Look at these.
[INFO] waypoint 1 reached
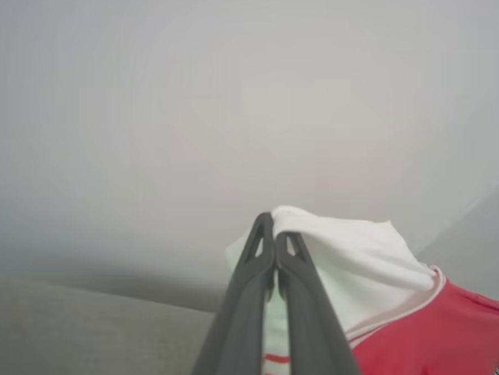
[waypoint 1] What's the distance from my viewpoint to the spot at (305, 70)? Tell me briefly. Depth: 0.311 m.
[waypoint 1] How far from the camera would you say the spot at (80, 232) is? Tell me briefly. Its depth is about 0.439 m.
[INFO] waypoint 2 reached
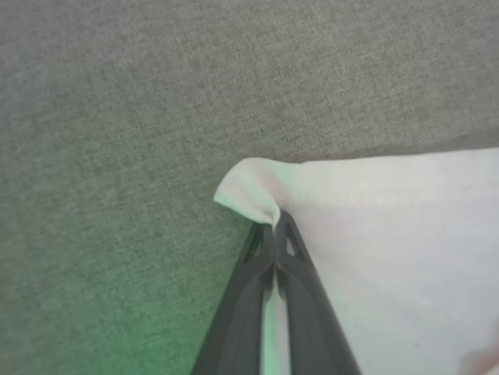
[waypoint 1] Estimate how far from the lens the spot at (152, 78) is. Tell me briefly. About 0.313 m.
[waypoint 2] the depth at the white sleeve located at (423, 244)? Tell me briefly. The camera is 0.101 m from the white sleeve located at (423, 244).
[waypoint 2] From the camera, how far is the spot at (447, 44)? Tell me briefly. About 0.104 m.
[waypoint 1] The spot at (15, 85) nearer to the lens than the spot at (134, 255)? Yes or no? yes
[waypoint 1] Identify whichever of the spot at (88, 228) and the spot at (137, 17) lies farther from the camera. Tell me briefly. My answer is the spot at (88, 228).
